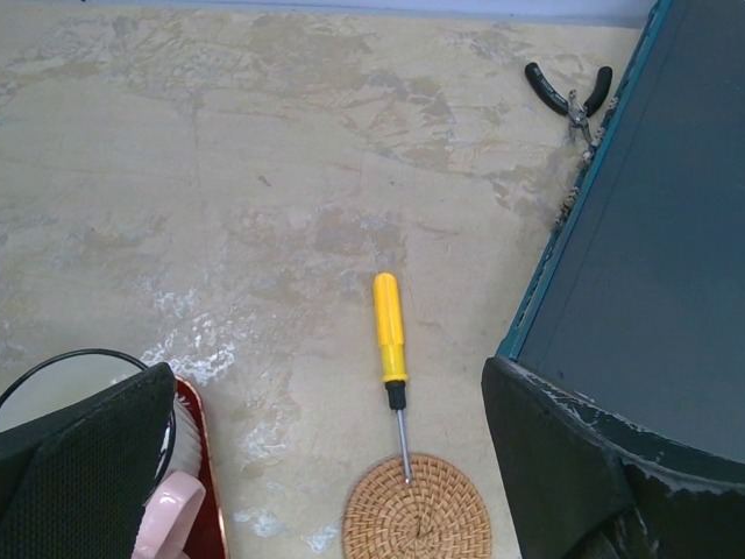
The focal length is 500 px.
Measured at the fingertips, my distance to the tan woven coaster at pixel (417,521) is 22 centimetres.
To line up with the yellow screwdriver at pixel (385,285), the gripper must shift right.
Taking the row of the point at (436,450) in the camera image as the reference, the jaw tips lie above it.
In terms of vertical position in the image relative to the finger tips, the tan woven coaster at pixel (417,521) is further down.
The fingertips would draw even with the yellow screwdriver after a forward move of 17 centimetres.
